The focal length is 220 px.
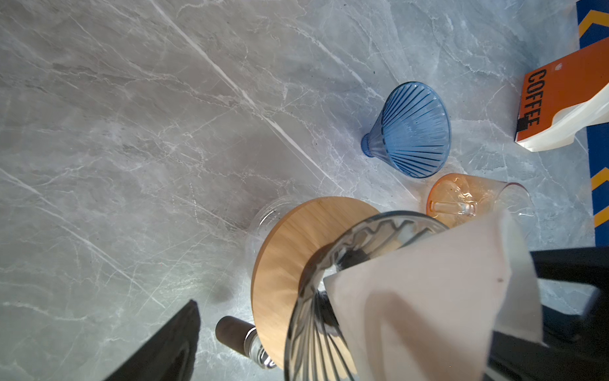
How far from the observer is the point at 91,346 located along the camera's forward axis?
7.97 inches

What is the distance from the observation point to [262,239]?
25.8 cm

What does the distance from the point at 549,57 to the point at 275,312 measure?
67.3 cm

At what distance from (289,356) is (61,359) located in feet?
0.852

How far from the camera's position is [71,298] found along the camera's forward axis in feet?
0.646

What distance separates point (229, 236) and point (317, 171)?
0.129 m

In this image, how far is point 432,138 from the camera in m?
0.263

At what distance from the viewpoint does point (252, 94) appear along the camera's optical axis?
253 millimetres

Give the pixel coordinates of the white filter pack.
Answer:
[569, 127]

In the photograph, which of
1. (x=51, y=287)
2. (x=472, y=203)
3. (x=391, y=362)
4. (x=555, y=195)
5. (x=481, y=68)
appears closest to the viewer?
(x=391, y=362)

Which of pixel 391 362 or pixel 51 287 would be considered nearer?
pixel 391 362

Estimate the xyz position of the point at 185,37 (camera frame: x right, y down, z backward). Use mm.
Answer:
(-128, -154, -229)

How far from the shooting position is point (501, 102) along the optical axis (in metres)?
0.404

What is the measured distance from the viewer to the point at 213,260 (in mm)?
240

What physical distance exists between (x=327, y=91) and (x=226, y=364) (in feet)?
1.078

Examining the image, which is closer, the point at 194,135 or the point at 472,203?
the point at 194,135

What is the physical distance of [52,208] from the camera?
7.54 inches

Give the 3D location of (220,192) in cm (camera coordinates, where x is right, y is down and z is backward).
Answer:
(-9.4, 0.2, -24.2)
